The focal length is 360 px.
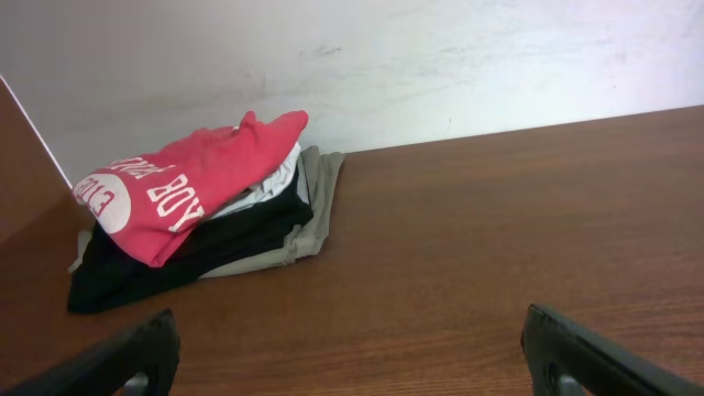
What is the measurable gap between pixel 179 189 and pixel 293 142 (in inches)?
5.24

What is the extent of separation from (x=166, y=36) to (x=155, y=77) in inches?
2.69

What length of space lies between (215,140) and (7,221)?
1.304 ft

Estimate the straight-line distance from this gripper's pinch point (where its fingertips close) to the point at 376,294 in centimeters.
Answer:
24.7

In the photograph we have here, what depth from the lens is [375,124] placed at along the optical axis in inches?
23.86

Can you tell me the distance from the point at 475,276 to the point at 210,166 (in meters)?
0.291

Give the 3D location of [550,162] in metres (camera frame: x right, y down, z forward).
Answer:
(0.278, -0.052, 0.500)

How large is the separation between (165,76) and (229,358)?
0.469 m

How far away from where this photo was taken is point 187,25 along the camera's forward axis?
1.735 ft

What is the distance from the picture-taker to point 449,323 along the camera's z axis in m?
0.294

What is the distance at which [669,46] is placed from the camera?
542mm

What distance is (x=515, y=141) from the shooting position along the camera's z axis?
57.3 centimetres

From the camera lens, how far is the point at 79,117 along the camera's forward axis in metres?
0.602

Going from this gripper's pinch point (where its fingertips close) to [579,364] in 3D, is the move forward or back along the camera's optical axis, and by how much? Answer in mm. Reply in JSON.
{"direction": "back", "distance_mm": 23}

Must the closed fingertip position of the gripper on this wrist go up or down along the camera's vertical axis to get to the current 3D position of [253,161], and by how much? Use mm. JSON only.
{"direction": "up", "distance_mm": 75}

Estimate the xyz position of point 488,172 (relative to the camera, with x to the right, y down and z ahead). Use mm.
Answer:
(190, -38, 501)

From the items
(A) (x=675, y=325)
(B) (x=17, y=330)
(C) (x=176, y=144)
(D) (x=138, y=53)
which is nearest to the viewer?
(A) (x=675, y=325)

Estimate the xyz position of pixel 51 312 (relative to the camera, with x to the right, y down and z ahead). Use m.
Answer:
(-0.324, 0.122, 0.378)

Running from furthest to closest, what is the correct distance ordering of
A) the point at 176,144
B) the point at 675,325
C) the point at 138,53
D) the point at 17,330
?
the point at 138,53, the point at 176,144, the point at 17,330, the point at 675,325

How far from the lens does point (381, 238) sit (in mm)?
407

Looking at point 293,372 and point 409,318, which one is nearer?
point 293,372

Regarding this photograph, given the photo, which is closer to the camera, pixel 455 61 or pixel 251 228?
pixel 251 228

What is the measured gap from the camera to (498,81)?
1.868 ft

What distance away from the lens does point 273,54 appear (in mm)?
550

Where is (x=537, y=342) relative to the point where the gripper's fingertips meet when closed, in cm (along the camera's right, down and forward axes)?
(4.7, 0.2, -0.7)

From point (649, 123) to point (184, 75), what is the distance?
741 mm

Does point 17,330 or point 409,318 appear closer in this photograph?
point 409,318
